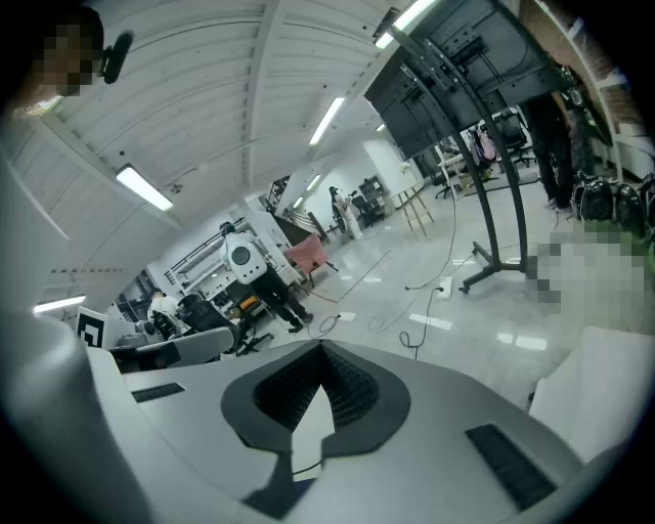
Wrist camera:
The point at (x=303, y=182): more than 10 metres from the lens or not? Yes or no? no
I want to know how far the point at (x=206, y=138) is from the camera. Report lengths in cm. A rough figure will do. roughly 151 centimetres
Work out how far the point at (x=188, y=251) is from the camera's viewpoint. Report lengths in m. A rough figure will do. roughly 4.35 metres
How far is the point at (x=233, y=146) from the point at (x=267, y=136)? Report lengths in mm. roughly 634 millimetres
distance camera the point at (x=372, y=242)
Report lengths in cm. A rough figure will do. roughly 322 centimetres
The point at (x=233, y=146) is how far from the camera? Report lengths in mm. roughly 2038 millimetres
